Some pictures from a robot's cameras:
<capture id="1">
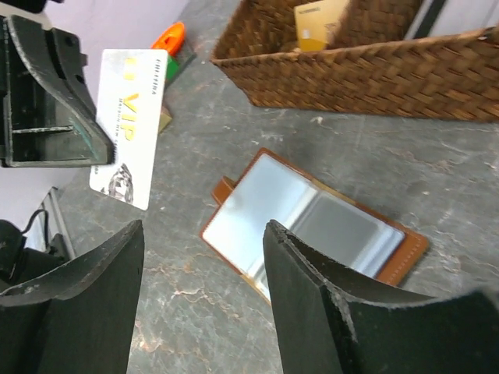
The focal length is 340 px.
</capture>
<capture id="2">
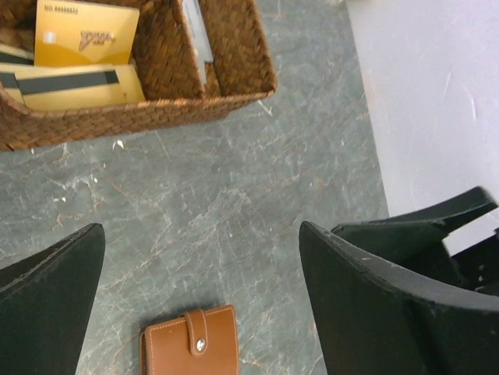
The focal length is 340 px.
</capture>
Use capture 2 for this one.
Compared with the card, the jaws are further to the right in the image.
